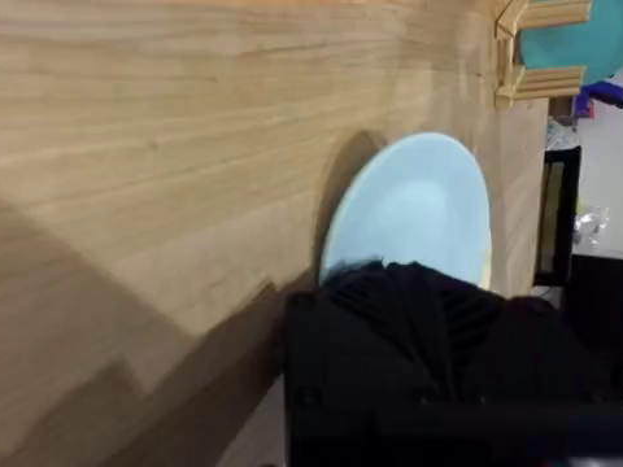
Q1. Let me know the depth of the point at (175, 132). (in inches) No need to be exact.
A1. 5

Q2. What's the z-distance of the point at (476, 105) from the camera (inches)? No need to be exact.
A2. 17

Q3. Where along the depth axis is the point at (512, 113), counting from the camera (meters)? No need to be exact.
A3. 0.61

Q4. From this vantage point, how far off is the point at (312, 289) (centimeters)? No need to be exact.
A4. 19

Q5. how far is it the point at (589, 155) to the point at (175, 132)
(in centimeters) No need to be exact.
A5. 253

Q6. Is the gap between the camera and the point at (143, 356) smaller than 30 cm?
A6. Yes

